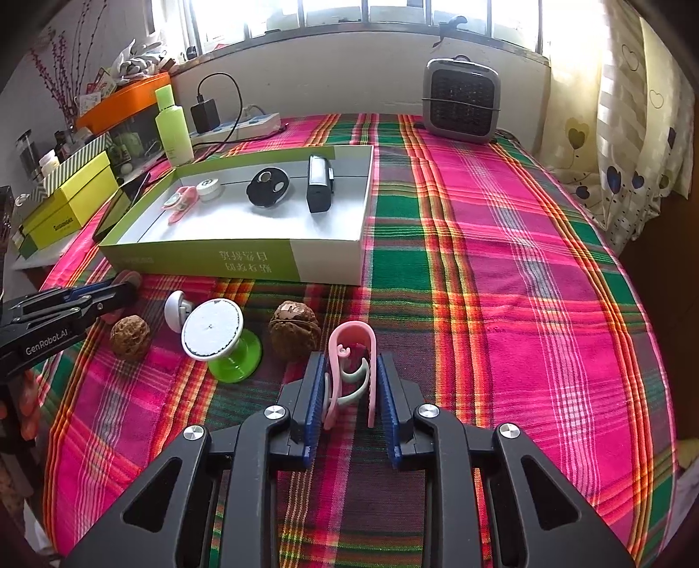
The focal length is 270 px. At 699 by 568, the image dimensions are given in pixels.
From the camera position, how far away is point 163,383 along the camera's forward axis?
12.6 cm

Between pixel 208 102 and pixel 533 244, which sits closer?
pixel 533 244

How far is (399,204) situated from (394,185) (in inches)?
1.39

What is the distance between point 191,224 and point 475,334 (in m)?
0.26

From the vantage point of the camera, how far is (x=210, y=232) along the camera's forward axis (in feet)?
0.70

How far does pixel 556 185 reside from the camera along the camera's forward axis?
0.26 m

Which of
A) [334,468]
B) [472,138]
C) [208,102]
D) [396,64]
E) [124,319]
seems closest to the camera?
[334,468]

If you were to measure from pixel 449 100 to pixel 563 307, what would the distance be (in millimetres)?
328

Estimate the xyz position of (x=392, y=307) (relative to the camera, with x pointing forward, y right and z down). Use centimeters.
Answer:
(15.2, 2.6, 0.8)

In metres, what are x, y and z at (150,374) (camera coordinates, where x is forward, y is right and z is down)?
(0.130, -0.123, 0.051)

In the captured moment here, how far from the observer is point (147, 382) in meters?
0.13

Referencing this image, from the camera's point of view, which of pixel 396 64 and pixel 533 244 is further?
pixel 396 64

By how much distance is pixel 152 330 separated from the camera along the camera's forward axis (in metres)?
0.15

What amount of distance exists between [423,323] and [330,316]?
52 mm

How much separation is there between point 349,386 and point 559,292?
0.527 feet

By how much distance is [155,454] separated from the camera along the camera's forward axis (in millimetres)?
97

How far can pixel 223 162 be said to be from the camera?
0.25m

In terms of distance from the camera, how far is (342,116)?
0.45 meters

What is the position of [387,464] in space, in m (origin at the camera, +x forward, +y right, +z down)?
(0.099, 0.017, 0.074)

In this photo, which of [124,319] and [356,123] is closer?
[124,319]

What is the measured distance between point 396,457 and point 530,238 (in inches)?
8.19

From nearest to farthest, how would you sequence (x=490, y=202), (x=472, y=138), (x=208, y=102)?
(x=490, y=202) → (x=472, y=138) → (x=208, y=102)

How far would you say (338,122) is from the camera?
41.7cm
